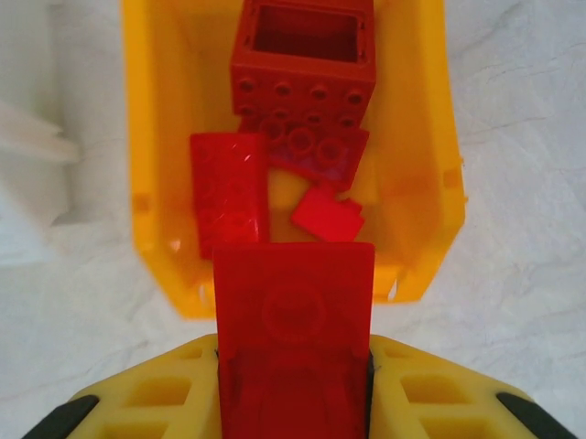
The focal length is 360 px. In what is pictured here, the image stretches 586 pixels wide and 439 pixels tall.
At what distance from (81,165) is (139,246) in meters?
0.11

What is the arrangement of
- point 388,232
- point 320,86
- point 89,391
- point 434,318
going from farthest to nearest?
point 434,318 → point 388,232 → point 320,86 → point 89,391

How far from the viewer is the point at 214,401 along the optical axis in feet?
0.20

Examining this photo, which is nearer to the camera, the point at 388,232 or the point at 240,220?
the point at 240,220

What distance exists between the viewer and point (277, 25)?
0.18 m

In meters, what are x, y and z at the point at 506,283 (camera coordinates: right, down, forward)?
(0.130, 0.037, 0.213)

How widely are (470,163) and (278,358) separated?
0.19 meters

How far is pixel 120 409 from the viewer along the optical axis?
0.192ft

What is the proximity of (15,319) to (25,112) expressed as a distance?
117mm

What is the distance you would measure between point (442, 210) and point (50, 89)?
0.21 m

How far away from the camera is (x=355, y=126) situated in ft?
0.57

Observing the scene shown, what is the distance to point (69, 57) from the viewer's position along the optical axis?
7.95 inches

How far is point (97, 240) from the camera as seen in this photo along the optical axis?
20.3 centimetres

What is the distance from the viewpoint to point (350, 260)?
0.07m

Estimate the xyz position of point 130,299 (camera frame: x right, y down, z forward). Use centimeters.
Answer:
(-9.0, 4.5, 20.3)

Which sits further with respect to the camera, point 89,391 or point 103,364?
point 103,364

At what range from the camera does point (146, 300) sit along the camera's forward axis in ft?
0.67
